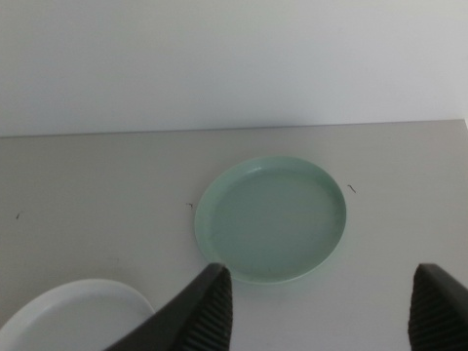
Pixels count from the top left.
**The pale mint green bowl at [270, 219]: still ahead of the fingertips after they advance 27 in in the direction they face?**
no

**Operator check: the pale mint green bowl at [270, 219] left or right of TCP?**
left

